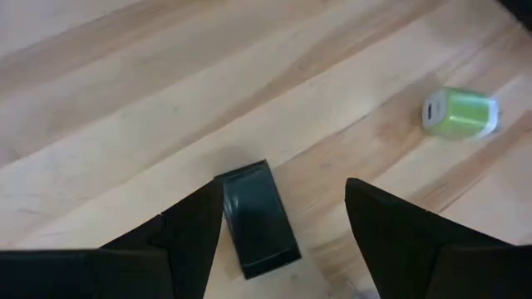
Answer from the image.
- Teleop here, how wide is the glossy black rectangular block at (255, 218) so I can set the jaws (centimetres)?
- 3.4 cm
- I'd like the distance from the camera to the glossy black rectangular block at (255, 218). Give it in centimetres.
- 15.7 cm
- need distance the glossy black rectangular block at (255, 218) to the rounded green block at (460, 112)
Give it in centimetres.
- 15.5 cm
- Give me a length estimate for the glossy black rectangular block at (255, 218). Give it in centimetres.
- 6.1 cm
